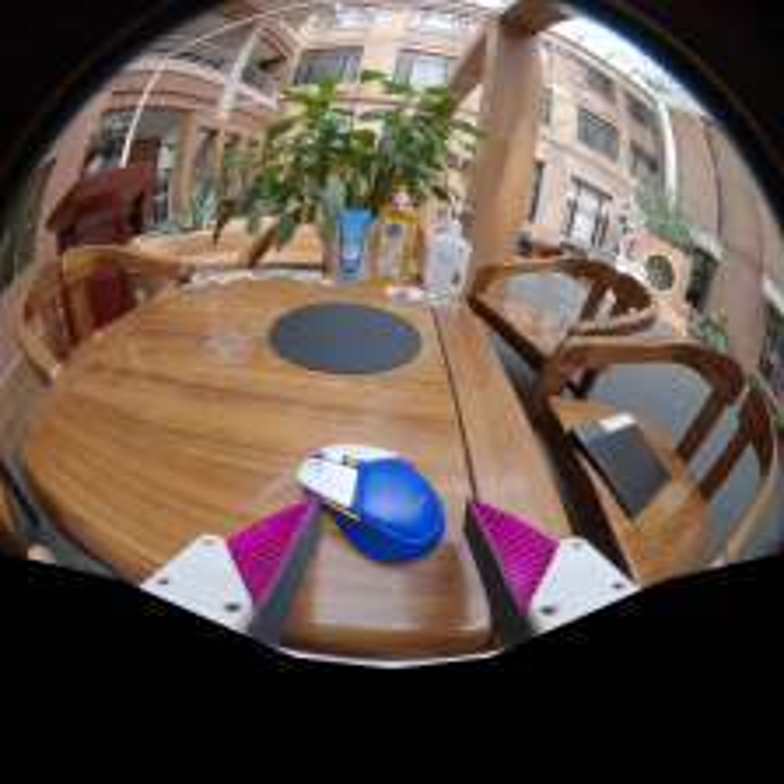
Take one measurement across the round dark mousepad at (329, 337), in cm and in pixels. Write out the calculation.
Actual size ≈ 20.4 cm
Edge pixels: (271, 337), (418, 337)
Apparent size = 418 − 271 = 147 px
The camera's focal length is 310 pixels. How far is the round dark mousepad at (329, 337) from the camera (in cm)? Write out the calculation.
Depth = focal length × actual size / apparent size = 310 × 20.4 / 147 = 43.0 cm
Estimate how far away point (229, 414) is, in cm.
25.7
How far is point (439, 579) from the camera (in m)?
0.17
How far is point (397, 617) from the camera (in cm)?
14.2
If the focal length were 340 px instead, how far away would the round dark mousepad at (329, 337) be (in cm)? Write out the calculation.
Depth = focal length × actual size / apparent size = 340 × 20.4 / 147 = 47.2 cm
